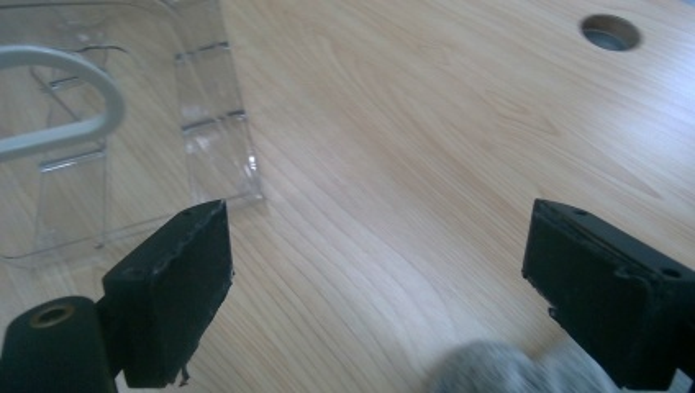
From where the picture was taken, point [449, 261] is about 20.9 cm away.
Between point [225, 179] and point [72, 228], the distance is 9.8 cm.
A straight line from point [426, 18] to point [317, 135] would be 16.0 cm long.
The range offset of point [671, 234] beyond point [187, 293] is 14.2 cm.
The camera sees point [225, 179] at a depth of 23.8 cm.
